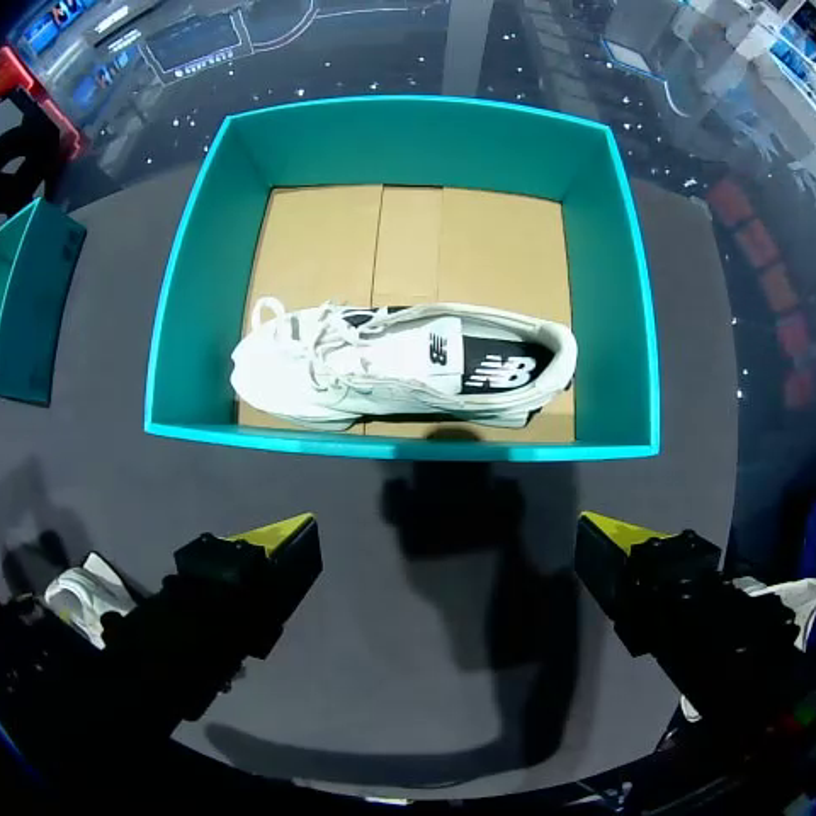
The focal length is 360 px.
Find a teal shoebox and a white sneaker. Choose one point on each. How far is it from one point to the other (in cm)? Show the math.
Teal shoebox: pixel (359, 140), depth ≈ 28.6 cm
White sneaker: pixel (328, 366), depth ≈ 25.6 cm
Difference across the image ≈ 23.0 cm
Depth difference = 28.6 - 25.6 = 3.0 cm
Total distance = sqrt(difference across the image^2 + depth difference^2) = sqrt(23.0^2 + 3.0^2) = 23.2 cm
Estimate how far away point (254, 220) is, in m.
0.330
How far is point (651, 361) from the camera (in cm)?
22.8
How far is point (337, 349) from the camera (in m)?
0.260
